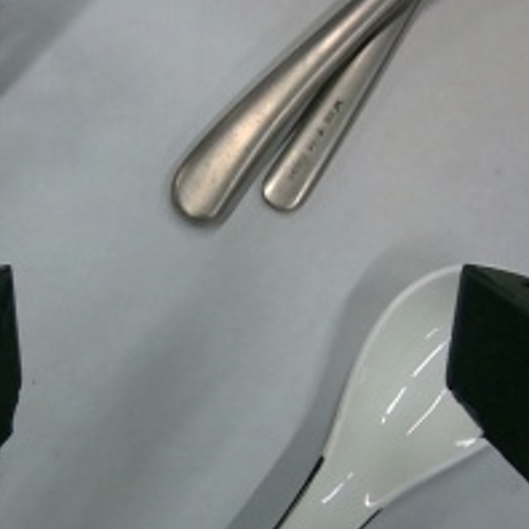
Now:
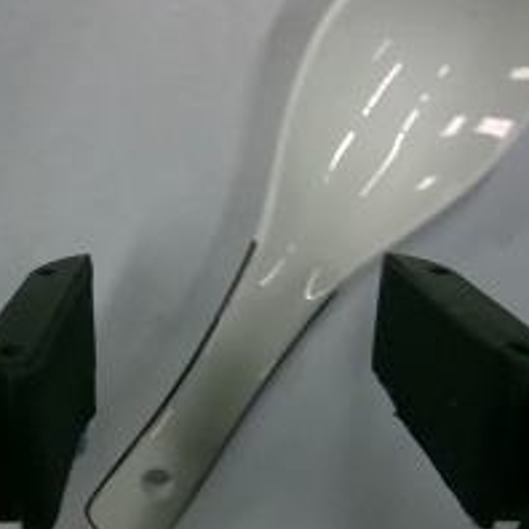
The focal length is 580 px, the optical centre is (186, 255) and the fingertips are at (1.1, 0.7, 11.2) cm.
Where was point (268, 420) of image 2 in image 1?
out of view
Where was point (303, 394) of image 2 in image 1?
out of view
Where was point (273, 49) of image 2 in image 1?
[350, 311]
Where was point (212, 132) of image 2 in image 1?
[297, 364]
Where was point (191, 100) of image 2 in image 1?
[284, 336]
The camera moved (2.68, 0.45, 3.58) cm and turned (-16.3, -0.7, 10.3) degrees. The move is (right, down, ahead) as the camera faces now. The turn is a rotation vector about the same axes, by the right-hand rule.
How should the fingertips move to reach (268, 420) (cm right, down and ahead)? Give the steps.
Same point in image 1: out of view, so can't triangulate
Estimated depth ≈ 12.2 cm
Right of the camera = (x − centre x) × depth ÷ focal length = (268 − 186) × 12.2 ÷ 580 = 1.7 cm
Down from the camera = (y − centre y) × depth ÷ focal length = (420 − 255) × 12.2 ÷ 580 = 3.5 cm
Offset = (right, down, depth) − fingertips = (1.7, 3.5, 12.2) − (1.1, 0.7, 11.2) = (0.6, 2.8, 1.0) cm
Would the fingertips close on that exact spot? no
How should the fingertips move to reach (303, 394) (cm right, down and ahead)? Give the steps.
Same point in image 1: out of view, so can't triangulate
Estimated depth ≈ 12.2 cm
Right of the camera = (x − centre x) × depth ÷ focal length = (303 − 186) × 12.2 ÷ 580 = 2.5 cm
Down from the camera = (y − centre y) × depth ÷ focal length = (394 − 255) × 12.2 ÷ 580 = 2.9 cm
Offset = (right, down, depth) − fingertips = (2.5, 2.9, 12.2) − (1.1, 0.7, 11.2) = (1.4, 2.2, 1.0) cm
Would the fingertips close on that exact spot? no
